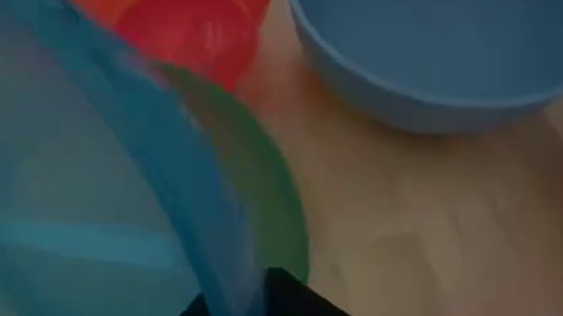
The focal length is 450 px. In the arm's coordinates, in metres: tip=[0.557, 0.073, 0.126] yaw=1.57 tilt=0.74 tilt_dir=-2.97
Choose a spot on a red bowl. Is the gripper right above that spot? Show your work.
Red bowl: at (185, 29)
Going straight down, the gripper lands at: (257, 287)
Error right in the image ≈ -0.047 m
Error up in the image ≈ 0.187 m
Image right, in the arm's axes = (cos(yaw), sin(yaw)) = (cos(1.57), sin(1.57)) = (0.001, 1.000)
Image up, in the arm's axes = (-sin(yaw), cos(yaw)) = (-1.000, 0.001)
Move = error right × image right + error up × image up = -0.047 × (0.001, 1.000) + 0.187 × (-1.000, 0.001) = (-0.187, -0.047) m
Target = tip + move = (0.557, 0.073) + (-0.187, -0.047) = (0.370, 0.026) m
Length of the move = √((-0.187)² + (-0.047)²) = 0.193 m
Lined up (within 0.02 m)? 0.193 ≥ 0.02, so no
